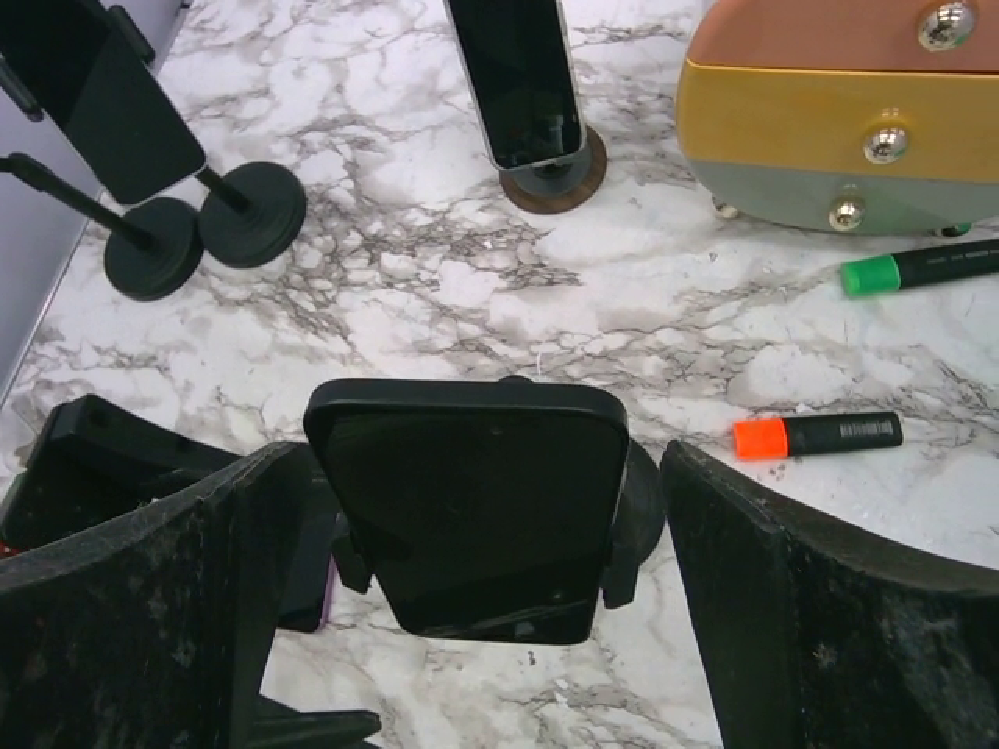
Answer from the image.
Operator: When rendering a z-buffer whose values increase with distance from the camera, which has the smaller value, the orange-capped black marker seen at (845, 433) or the black phone seen at (476, 490)?
Robot: the black phone
Operator: If this photo were rotated 90 degrees counterclockwise, would the orange-capped black marker seen at (845, 433) be below or above the black phone seen at (476, 490)?
Robot: above
Operator: When the gripper slides sideways to push the orange-capped black marker seen at (845, 433), which side of the gripper trails, right or left, from the camera's view?
Robot: left
Operator: If the black phone seen at (476, 490) and the green-capped black marker seen at (885, 273) were towed in a line straight toward the camera, would the green-capped black marker seen at (885, 273) be in front?
Robot: no
Operator: Sweeping the black phone seen at (476, 490) farther from the green-capped black marker seen at (885, 273): fingers go on which side of the black phone seen at (476, 490), right or left, in the camera view?
Robot: right
